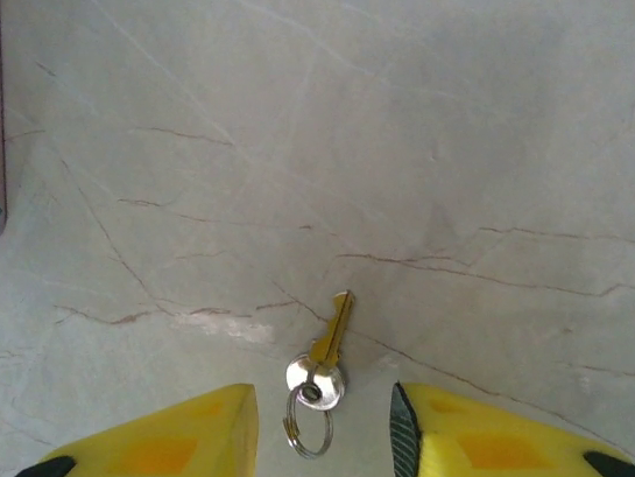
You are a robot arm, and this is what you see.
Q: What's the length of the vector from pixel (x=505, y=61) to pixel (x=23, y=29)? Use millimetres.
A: Approx. 100 millimetres.
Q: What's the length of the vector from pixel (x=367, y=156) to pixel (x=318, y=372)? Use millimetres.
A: Approx. 48 millimetres.
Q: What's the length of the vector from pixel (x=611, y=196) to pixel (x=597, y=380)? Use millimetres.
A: Approx. 36 millimetres.
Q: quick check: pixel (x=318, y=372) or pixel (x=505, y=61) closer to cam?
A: Pixel (x=505, y=61).
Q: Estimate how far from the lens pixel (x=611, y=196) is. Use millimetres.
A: Approx. 77 millimetres.
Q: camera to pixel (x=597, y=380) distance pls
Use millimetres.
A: Approx. 87 millimetres.
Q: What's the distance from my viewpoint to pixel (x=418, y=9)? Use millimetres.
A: Approx. 77 millimetres.
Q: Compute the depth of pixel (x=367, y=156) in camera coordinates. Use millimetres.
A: Approx. 86 millimetres.
